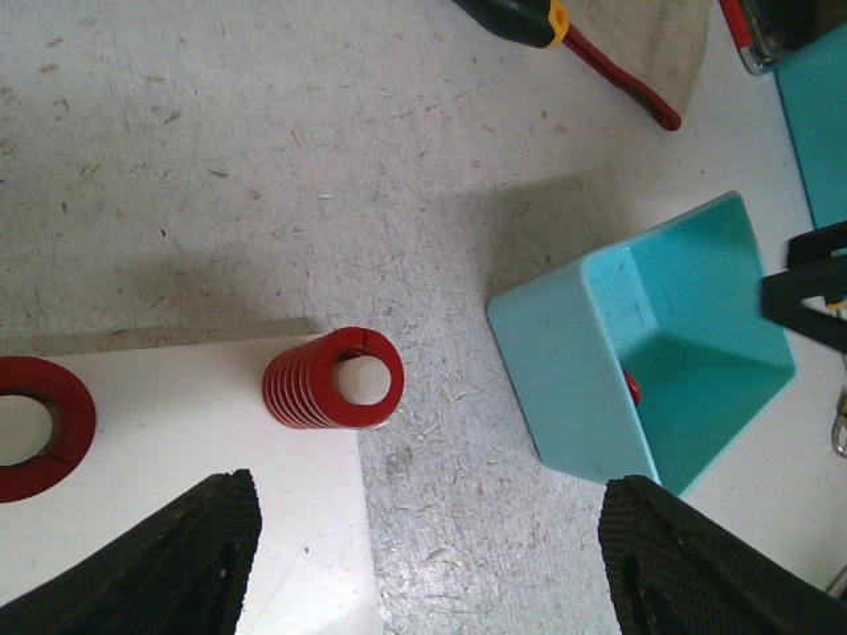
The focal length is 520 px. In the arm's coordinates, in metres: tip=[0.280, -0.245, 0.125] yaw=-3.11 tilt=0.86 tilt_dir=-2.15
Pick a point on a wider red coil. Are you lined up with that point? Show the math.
Wider red coil: pixel (301, 396)
Spot straight below the gripper: (277, 475)
Offset right in the image ≈ -0.005 m (as if seen from straight overhead; perspective puts the point's pixel right of the landing spot)
Offset up in the image ≈ 0.024 m
Image right, in the arm's axes = (cos(yaw), sin(yaw)) = (cos(-3.11), sin(-3.11)) = (-1.000, -0.032)
Image up, in the arm's axes = (-sin(yaw), cos(yaw)) = (0.032, -1.000)
Move = offset right × image right + offset up × image up = -0.005 × (-1.000, -0.032) + 0.024 × (0.032, -1.000) = (0.006, -0.024) m
Target = tip + move = (0.280, -0.245) + (0.006, -0.024) = (0.286, -0.269) m
Length of the move = √(0.006² + (-0.024)²) = 0.025 m
Lined up (within 0.02 m)? 0.025 ≥ 0.02, so no
